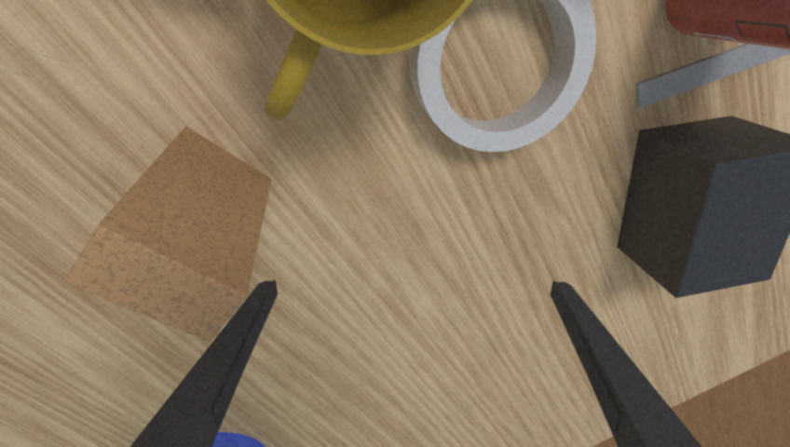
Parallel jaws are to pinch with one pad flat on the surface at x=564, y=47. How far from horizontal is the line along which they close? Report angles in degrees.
0
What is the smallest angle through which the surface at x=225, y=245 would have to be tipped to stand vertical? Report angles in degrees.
0
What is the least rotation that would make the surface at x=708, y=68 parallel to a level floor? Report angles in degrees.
0
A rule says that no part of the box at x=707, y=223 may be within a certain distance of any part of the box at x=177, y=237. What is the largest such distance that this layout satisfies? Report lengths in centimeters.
25
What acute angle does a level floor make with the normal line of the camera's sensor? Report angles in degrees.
60
